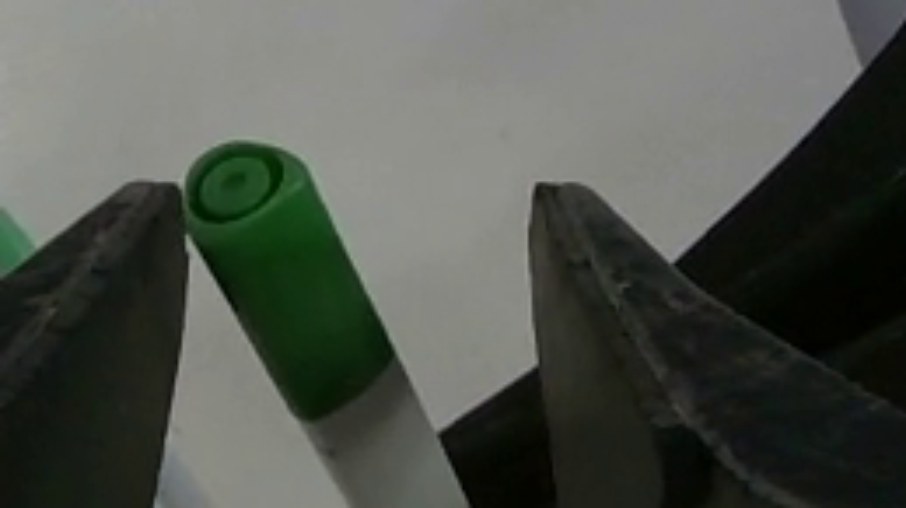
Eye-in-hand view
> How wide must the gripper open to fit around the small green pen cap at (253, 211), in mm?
12 millimeters
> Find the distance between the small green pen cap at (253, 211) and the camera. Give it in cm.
12.6 centimeters
